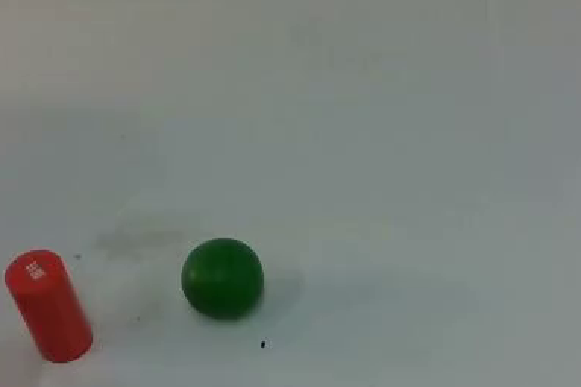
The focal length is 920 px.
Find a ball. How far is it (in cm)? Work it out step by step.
Location: (223, 280)
Edge pixels: (181, 279), (263, 279)
Size in the image = 263 - 181 = 82 px
Actual size ≈ 4.3 cm
Depth = focal length * actual size / size in the image = 920 * 4.3 / 82 = 48.2 cm
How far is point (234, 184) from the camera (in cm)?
57.9
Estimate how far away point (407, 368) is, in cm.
47.7
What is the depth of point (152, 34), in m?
0.69
